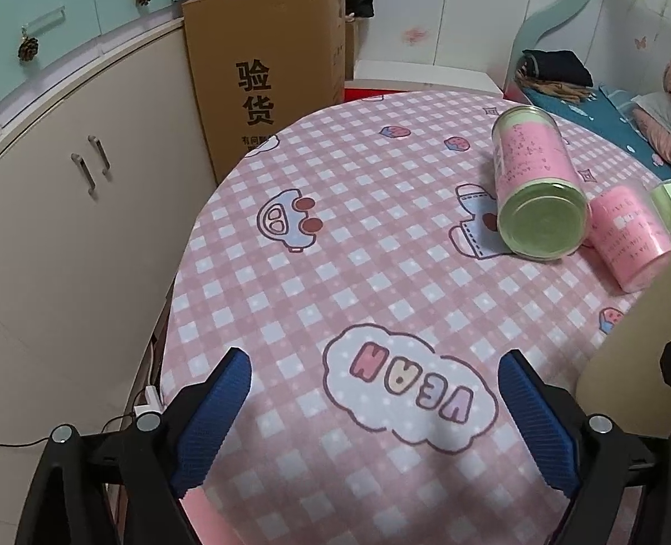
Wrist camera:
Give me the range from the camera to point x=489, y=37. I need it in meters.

1.203

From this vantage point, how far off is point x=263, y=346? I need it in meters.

0.189

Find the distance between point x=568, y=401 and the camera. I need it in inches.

2.9

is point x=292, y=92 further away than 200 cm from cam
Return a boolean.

False

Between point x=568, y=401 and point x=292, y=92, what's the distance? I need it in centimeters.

103.3

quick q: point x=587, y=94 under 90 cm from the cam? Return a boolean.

False

